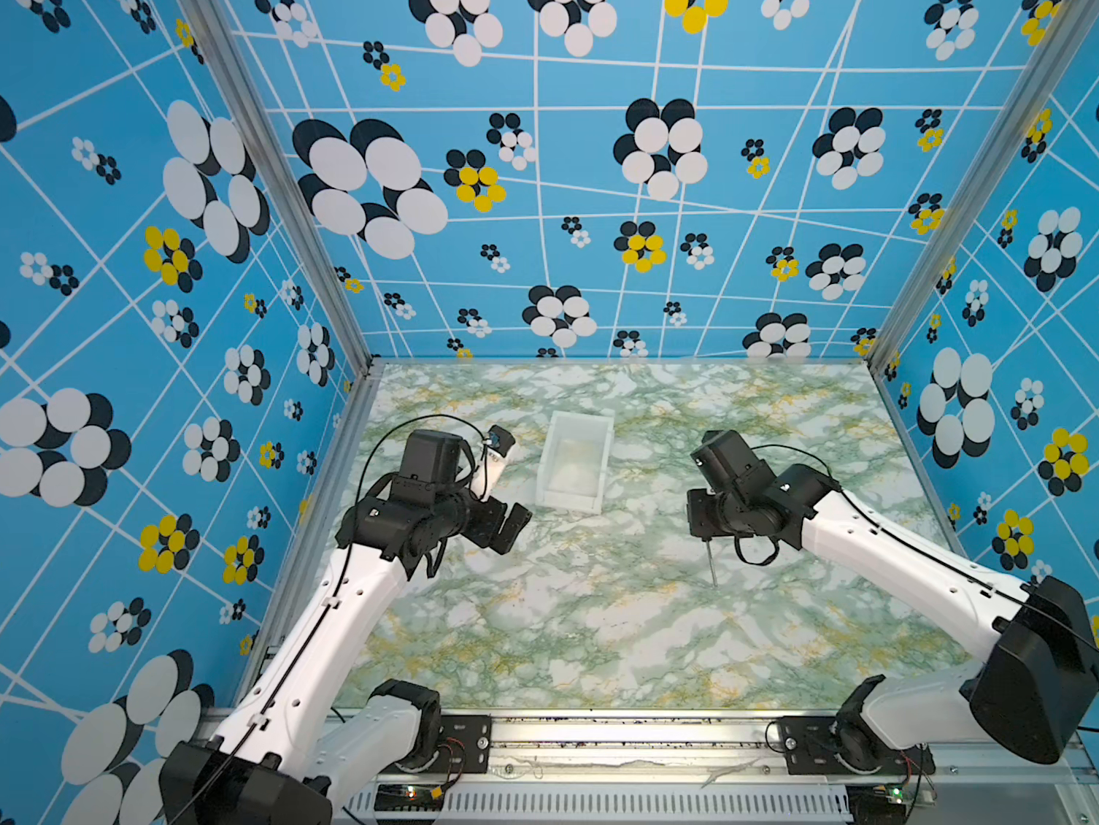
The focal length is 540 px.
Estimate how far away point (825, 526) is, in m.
0.531
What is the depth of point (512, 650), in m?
0.837
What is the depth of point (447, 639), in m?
0.847
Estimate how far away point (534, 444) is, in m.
1.079
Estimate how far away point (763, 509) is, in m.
0.578
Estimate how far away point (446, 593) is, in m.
0.896
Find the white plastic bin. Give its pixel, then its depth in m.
(579, 443), 1.078 m
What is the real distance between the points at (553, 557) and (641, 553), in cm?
15.4
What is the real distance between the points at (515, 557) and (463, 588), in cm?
9.8
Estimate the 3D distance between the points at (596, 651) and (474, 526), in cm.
31.4
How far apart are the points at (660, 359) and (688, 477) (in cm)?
35.2
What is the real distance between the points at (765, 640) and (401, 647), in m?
0.571
